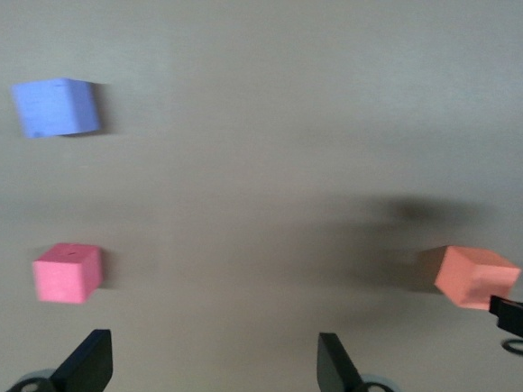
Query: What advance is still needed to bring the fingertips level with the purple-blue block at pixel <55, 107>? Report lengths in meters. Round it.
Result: 0.24 meters.
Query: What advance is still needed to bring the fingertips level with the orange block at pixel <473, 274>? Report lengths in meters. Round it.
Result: 0.27 meters.
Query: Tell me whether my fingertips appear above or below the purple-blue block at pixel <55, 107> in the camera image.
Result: Below.
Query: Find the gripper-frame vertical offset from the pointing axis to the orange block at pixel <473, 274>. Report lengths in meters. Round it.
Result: 0.03 meters down.
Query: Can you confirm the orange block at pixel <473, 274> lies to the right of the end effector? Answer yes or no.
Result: Yes.
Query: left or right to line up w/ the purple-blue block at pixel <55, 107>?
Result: Left.
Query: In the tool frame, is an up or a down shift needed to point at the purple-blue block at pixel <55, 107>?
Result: Up.
